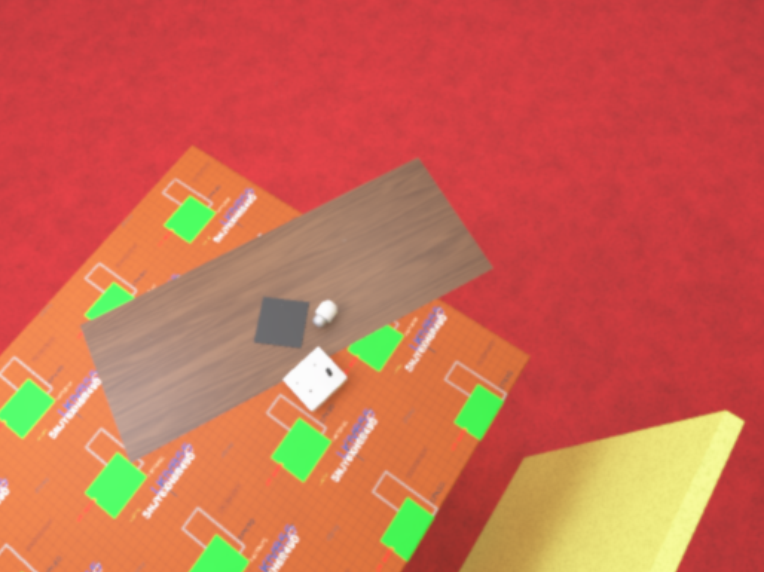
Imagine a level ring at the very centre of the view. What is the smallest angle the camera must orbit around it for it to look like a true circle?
About 19 deg.
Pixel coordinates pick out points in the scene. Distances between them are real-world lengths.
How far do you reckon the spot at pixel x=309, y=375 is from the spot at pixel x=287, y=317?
About 0.098 m.
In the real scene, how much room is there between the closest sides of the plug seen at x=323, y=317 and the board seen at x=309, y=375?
About 0.030 m.
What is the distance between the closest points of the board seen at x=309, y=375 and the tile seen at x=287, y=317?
About 0.020 m.
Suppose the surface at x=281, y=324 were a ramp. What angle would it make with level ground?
About 0 deg.
